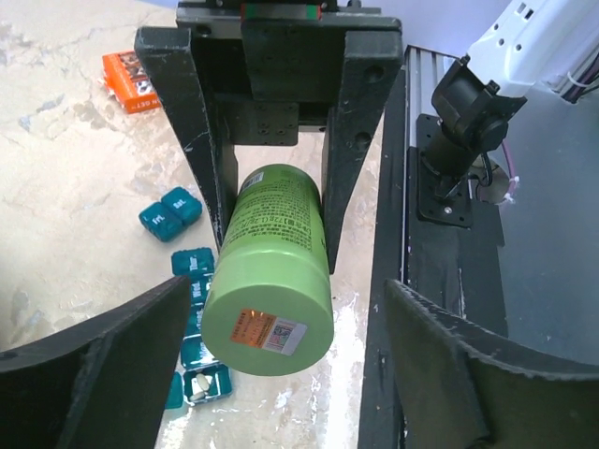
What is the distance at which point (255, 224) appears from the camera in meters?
0.15

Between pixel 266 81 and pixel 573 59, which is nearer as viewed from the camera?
pixel 266 81

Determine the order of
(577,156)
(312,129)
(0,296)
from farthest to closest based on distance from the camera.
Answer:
(577,156) > (0,296) > (312,129)

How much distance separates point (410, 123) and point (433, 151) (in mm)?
103

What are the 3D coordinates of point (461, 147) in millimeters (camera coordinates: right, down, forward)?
(189, -97, 439)

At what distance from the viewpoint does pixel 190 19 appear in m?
0.14

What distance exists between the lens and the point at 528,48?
0.33 m

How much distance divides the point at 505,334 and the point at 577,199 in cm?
26.7

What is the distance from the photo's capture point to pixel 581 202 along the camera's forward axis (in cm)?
51.3

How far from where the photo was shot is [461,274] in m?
0.42

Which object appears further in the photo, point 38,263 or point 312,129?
point 38,263

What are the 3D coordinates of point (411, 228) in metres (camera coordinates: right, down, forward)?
(0.130, 0.001, 0.448)

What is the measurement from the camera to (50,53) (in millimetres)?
521

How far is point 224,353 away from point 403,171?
425 millimetres

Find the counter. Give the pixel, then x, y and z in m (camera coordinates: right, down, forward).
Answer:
[76, 140], at (-0.282, -0.107, 0.444)

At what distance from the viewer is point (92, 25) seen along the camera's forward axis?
57.1 cm

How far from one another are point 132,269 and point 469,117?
1.267ft

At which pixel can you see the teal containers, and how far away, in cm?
[161, 218], 37.8 cm

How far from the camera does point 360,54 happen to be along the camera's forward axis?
130mm
